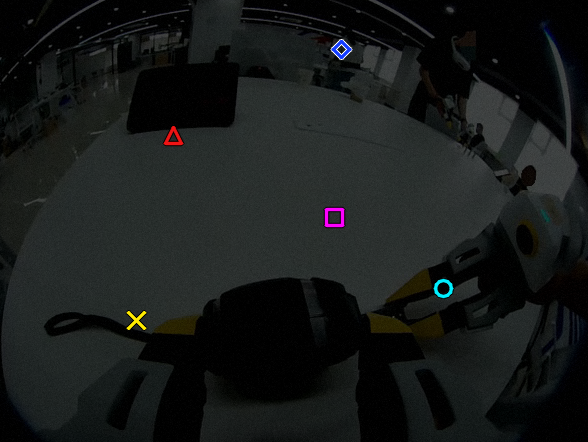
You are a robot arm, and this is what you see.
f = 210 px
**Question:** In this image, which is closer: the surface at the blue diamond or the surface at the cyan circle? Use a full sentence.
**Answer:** Of the surface at the blue diamond and the surface at the cyan circle, the camera is closer to the surface at the cyan circle.

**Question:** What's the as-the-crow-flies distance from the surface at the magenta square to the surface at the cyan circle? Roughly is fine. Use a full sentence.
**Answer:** The real-world distance between the surface at the magenta square and the surface at the cyan circle is approximately 154 millimetres.

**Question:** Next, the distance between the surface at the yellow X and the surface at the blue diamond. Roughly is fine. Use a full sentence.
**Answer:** The distance from the surface at the yellow X to the surface at the blue diamond is 3267 millimetres.

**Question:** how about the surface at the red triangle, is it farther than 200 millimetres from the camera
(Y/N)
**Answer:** Y

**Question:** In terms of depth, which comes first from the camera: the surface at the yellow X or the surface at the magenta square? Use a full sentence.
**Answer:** Comparing the surface at the yellow X and the surface at the magenta square, the smaller distance from the camera belongs to the surface at the yellow X.

